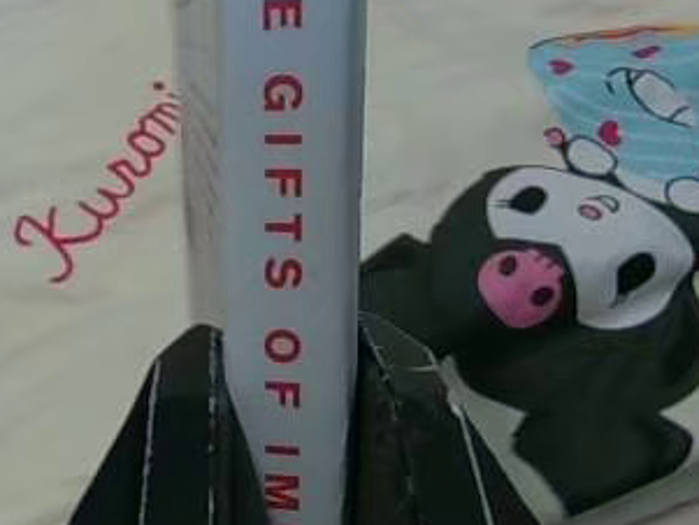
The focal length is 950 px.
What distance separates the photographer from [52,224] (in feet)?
1.47

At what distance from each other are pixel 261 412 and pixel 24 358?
351 millimetres

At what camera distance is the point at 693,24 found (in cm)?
53.6

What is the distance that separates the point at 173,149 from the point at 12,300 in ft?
0.37

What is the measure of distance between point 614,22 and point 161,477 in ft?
1.71

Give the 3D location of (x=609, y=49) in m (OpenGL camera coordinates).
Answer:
(0.131, 0.109, -0.512)

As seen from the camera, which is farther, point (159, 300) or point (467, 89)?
point (467, 89)

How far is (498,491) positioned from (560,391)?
35.6 centimetres

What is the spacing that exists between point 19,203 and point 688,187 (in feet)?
1.05

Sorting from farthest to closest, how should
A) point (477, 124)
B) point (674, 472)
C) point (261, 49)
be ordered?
1. point (477, 124)
2. point (674, 472)
3. point (261, 49)

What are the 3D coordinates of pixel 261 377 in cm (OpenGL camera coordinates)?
(-0.8, -1.0, -8.6)

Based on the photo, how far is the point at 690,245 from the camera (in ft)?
1.50

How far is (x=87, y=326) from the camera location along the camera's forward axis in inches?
16.46

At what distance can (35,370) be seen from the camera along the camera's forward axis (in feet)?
1.33

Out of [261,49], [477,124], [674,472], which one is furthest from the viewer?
[477,124]

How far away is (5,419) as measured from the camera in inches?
15.51

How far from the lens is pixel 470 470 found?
0.266ft

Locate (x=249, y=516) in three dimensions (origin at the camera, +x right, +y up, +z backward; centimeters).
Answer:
(-1.0, -2.4, -9.0)

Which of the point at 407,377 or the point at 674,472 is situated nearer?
the point at 407,377

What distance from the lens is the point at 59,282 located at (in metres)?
0.43

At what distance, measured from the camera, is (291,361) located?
86 mm

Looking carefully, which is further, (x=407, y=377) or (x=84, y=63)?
(x=84, y=63)
